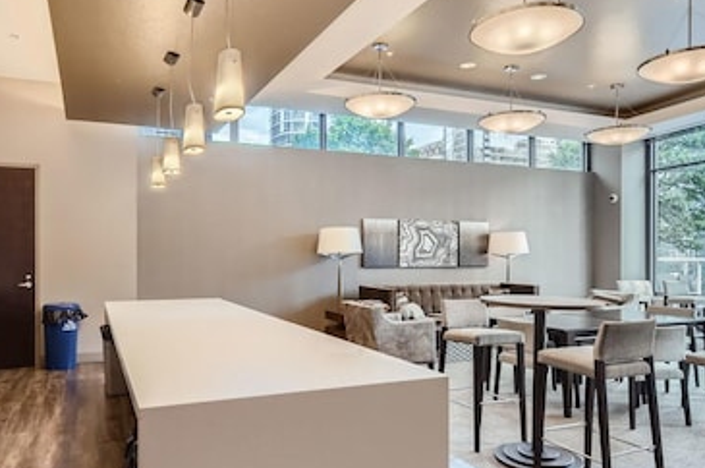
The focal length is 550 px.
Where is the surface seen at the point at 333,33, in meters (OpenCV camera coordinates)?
(-0.17, -1.54, 4.34)

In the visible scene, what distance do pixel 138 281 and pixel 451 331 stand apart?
4157 millimetres

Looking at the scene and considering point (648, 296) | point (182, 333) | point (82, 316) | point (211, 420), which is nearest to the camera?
point (211, 420)

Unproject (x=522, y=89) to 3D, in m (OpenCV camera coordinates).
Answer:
(2.12, -1.81, 7.26)

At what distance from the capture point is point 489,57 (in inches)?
238

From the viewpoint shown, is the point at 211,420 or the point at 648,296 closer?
the point at 211,420

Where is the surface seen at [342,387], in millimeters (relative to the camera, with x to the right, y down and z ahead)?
(-39, 533, 1883)

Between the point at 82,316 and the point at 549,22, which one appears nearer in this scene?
the point at 549,22

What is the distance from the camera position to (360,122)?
818 cm

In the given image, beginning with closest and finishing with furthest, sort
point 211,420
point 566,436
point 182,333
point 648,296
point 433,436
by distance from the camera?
point 211,420 → point 433,436 → point 182,333 → point 566,436 → point 648,296

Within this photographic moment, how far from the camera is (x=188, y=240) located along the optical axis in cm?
691

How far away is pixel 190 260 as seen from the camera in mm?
6914

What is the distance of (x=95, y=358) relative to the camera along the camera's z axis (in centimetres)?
616

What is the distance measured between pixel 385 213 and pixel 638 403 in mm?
4402

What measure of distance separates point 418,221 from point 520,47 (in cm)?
506

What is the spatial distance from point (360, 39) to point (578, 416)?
352cm

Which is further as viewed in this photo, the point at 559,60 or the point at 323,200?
the point at 323,200

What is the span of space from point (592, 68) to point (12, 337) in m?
7.13

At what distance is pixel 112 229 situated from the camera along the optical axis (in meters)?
6.28

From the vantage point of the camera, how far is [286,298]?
746cm

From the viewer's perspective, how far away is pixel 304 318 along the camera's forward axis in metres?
7.58

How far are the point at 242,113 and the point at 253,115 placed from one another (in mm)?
5213

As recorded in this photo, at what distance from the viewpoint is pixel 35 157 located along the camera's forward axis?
19.5 ft
